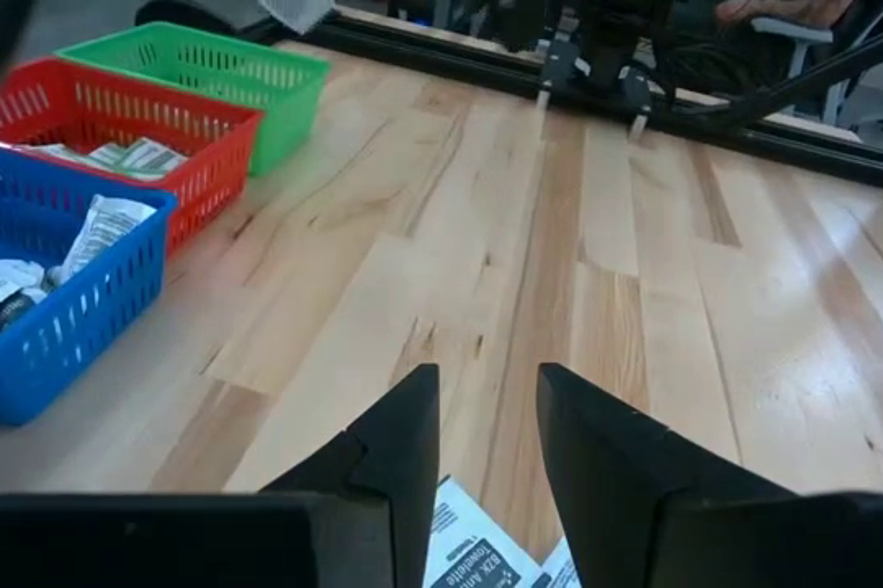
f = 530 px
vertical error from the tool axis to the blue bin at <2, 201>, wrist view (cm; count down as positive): -1.1
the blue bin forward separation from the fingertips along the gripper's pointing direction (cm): 17.1
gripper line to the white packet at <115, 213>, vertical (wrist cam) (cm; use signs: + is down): -0.9
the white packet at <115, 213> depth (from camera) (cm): 24.7
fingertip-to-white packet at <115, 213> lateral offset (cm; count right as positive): -16.5
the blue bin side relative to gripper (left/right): left
